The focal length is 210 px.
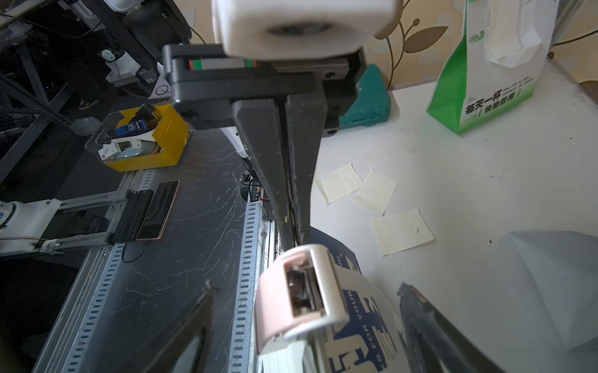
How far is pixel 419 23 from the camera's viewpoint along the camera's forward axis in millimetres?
546

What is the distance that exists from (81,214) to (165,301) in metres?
0.48

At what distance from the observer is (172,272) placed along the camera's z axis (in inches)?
19.81

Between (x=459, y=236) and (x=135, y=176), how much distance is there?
3.039ft

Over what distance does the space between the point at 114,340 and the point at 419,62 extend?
101.4 centimetres

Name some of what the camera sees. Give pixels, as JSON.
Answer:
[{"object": "stapler", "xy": [297, 291]}]

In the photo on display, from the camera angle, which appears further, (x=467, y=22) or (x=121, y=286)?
(x=121, y=286)

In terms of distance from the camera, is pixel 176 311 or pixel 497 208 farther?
pixel 176 311

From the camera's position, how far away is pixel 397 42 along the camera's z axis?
22.86 inches

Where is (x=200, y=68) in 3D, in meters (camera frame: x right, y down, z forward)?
(-0.055, -0.056, 0.110)

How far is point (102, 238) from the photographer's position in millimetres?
583

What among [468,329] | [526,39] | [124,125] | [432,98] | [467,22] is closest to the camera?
[468,329]

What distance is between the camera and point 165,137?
0.64 meters

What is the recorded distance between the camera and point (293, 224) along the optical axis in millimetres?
134

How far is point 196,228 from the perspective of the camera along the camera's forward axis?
1.804ft

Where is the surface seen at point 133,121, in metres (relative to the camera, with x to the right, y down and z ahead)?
(-0.571, -0.193, 0.700)

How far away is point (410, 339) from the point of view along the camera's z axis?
0.297ft

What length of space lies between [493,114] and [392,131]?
22.3cm
